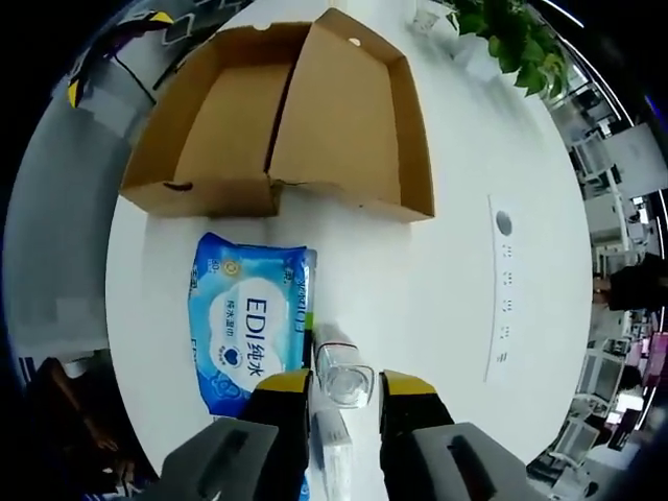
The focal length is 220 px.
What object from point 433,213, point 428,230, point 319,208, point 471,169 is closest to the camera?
point 433,213

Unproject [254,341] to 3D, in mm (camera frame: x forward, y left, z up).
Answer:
(176, 79, -65)

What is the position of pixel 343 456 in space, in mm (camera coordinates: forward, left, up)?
(154, 0, -181)

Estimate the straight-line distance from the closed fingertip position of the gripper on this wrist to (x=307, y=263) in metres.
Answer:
0.09

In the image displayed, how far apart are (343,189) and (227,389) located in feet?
0.68

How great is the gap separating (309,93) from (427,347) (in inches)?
11.92

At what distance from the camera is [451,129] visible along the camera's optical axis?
27.8 centimetres

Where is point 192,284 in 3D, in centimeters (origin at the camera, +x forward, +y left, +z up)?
(17.2, 14.2, -1.6)

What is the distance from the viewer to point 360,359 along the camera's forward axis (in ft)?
0.42

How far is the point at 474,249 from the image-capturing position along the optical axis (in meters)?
0.26

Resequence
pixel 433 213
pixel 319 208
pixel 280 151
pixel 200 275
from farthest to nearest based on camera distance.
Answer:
pixel 319 208, pixel 433 213, pixel 200 275, pixel 280 151

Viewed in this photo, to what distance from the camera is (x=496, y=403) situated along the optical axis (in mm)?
262

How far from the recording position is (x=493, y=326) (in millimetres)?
264

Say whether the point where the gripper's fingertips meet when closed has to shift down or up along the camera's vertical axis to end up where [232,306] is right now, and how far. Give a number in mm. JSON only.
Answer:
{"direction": "up", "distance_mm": 22}

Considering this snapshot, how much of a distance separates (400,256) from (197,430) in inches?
13.63

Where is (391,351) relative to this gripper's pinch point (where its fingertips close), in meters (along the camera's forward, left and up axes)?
(0.107, -0.043, -0.039)

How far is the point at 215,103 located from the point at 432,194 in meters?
0.32

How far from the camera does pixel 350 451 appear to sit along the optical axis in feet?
0.52

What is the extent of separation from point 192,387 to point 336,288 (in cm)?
21.5

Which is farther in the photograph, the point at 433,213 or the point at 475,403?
the point at 475,403

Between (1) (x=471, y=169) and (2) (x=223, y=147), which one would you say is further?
(1) (x=471, y=169)

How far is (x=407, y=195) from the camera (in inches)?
9.09

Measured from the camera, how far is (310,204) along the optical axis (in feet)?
0.75

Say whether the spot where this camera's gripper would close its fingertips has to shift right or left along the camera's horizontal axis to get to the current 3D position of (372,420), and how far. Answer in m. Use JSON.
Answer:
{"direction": "right", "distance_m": 0.024}

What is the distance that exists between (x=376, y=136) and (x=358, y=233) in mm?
118

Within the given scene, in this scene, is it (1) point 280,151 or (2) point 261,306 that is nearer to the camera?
(1) point 280,151

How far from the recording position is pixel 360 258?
235 mm
